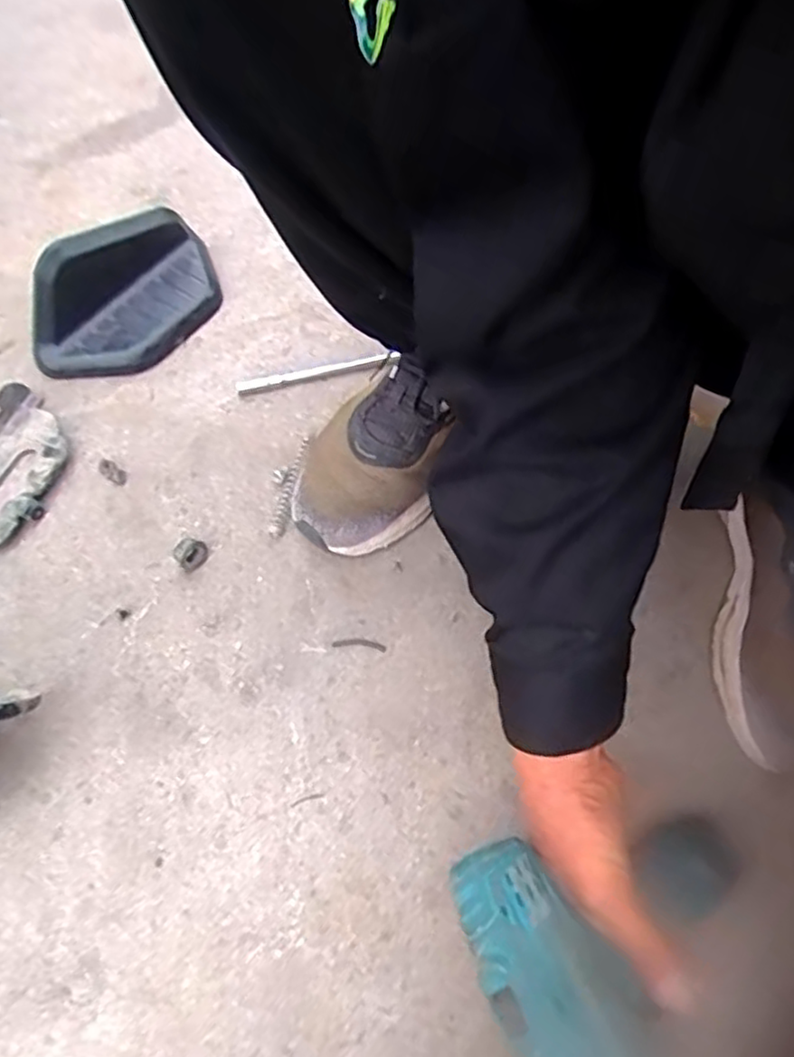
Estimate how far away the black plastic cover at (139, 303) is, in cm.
64.3
